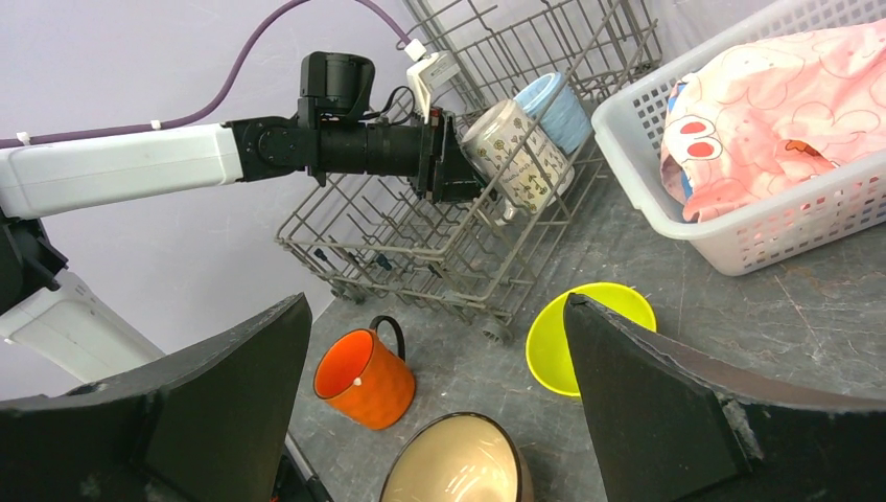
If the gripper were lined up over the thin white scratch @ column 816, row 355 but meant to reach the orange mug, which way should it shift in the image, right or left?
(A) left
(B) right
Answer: (A)
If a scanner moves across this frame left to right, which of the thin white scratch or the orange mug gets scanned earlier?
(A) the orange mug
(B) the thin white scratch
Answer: (A)
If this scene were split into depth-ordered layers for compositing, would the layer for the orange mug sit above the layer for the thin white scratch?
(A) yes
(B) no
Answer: (B)
